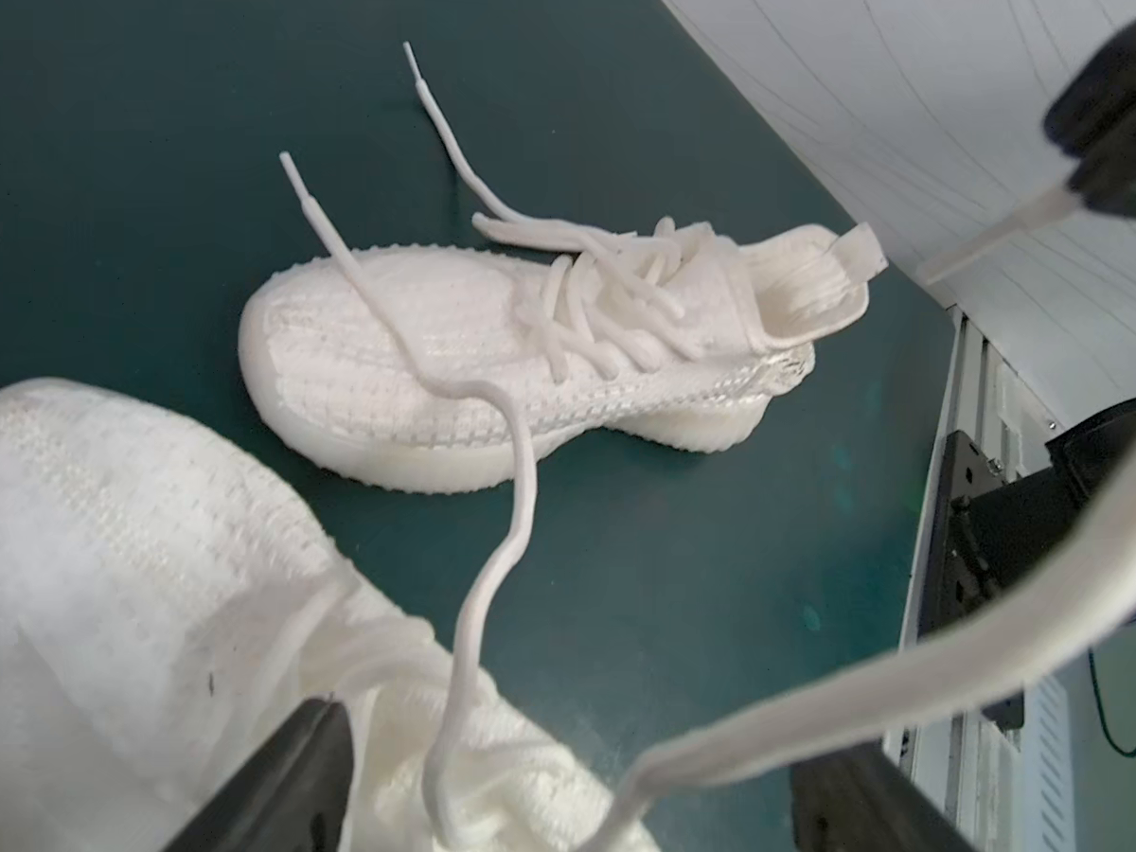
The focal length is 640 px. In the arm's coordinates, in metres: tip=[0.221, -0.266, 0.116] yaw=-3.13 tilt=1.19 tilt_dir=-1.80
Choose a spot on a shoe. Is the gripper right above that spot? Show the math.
Shoe: at (115, 598)
Where the gripper would land: (454, 775)
Offset right in the picture ~ -0.067 m
Offset up in the picture ~ 0.027 m
Picture right, in the arm's axes = (cos(yaw), sin(yaw)) = (cos(-3.13), sin(-3.13)) = (-1.000, -0.012)
Picture up, in the arm's axes = (-sin(yaw), cos(yaw)) = (0.012, -1.000)
Move = offset right * picture right + offset up * picture up = -0.067 * (-1.000, -0.012) + 0.027 * (0.012, -1.000) = (0.067, -0.026) m
Goal = tip + move = (0.221, -0.266) + (0.067, -0.026) = (0.288, -0.292) m
Distance to move = sqrt(0.067**2 + (-0.026)**2) = 0.072 m
Lined up (within 0.02 m)? 0.072 >= 0.02, so no
